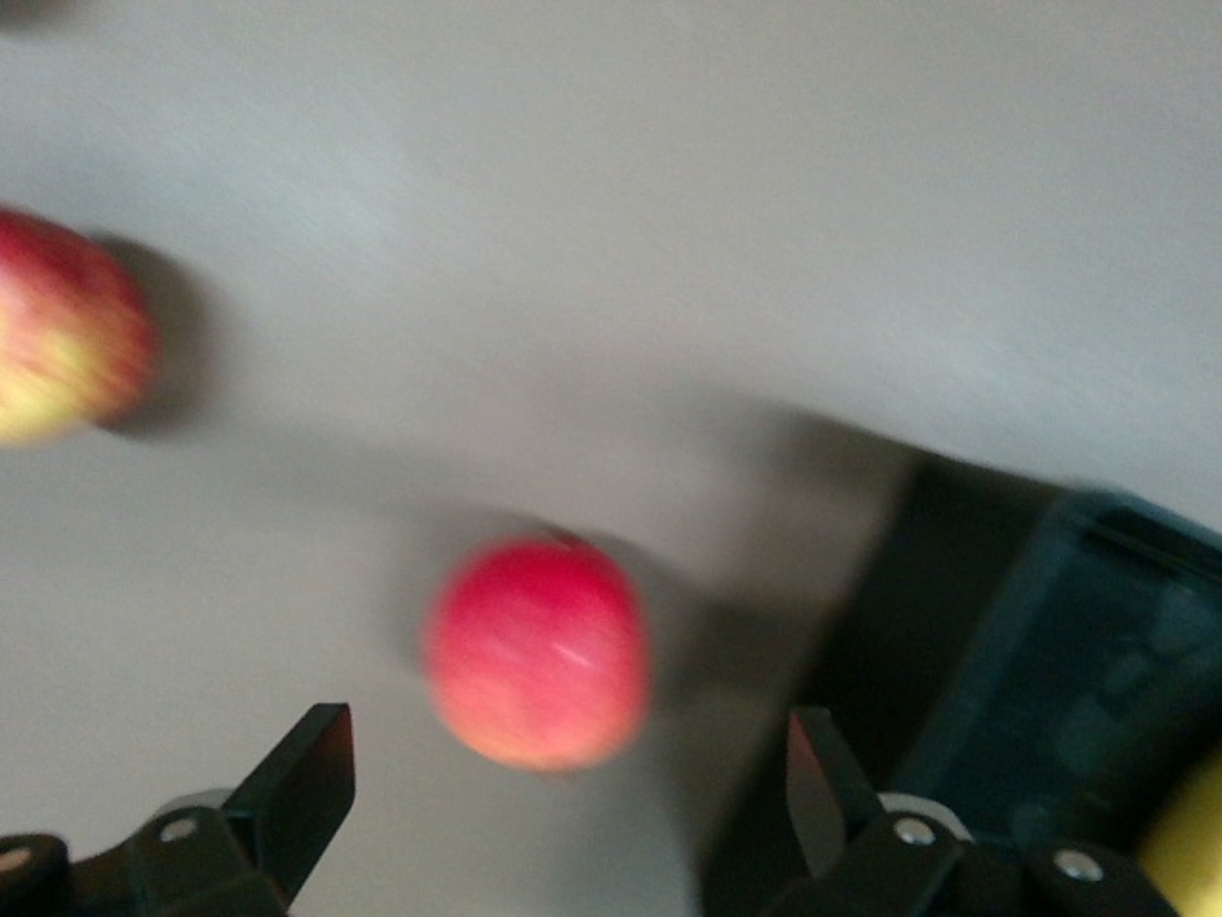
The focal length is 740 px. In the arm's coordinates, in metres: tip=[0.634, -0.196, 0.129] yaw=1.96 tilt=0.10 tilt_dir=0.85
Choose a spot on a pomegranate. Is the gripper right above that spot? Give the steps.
Pomegranate: pixel (537, 652)
Where the gripper would land: (574, 626)
Offset right in the picture ≈ -0.012 m
Offset up in the picture ≈ -0.007 m
Picture right, in the arm's axes = (cos(yaw), sin(yaw)) = (cos(1.96), sin(1.96)) = (-0.379, 0.925)
Picture up, in the arm's axes = (-sin(yaw), cos(yaw)) = (-0.925, -0.379)
Move = offset right * picture right + offset up * picture up = -0.012 * (-0.379, 0.925) + (-0.007) * (-0.925, -0.379) = (0.011, -0.008) m
New position = tip + move = (0.634, -0.196) + (0.011, -0.008) = (0.645, -0.204) m
Distance to move = sqrt(0.011^2 + (-0.008)^2) = 0.014 m
Lined up (within 0.02 m)? 0.014 < 0.02, so yes
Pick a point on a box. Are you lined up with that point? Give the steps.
Box: pixel (1070, 652)
Where the gripper would land: (574, 626)
Offset right in the picture ≈ 0.208 m
Offset up in the picture ≈ -0.046 m
Picture right, in the arm's axes = (cos(yaw), sin(yaw)) = (cos(1.96), sin(1.96)) = (-0.379, 0.925)
Picture up, in the arm's axes = (-sin(yaw), cos(yaw)) = (-0.925, -0.379)
Move = offset right * picture right + offset up * picture up = 0.208 * (-0.379, 0.925) + (-0.046) * (-0.925, -0.379) = (-0.036, 0.210) m
New position = tip + move = (0.634, -0.196) + (-0.036, 0.210) = (0.598, 0.014) m
Distance to move = sqrt((-0.036)^2 + 0.210^2) = 0.213 m
Lined up (within 0.02 m)? 0.213 >= 0.02, so no
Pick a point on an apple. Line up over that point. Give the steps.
Apple: pixel (58, 325)
Where the gripper would land: (574, 626)
Offset right in the picture ≈ -0.148 m
Offset up in the picture ≈ 0.097 m
Picture right, in the arm's axes = (cos(yaw), sin(yaw)) = (cos(1.96), sin(1.96)) = (-0.379, 0.925)
Picture up, in the arm's axes = (-sin(yaw), cos(yaw)) = (-0.925, -0.379)
Move = offset right * picture right + offset up * picture up = -0.148 * (-0.379, 0.925) + 0.097 * (-0.925, -0.379) = (-0.034, -0.174) m
New position = tip + move = (0.634, -0.196) + (-0.034, -0.174) = (0.600, -0.370) m
Distance to move = sqrt((-0.034)^2 + (-0.174)^2) = 0.177 m
Lined up before moving (within 0.02 m)? 0.177 >= 0.02, so no
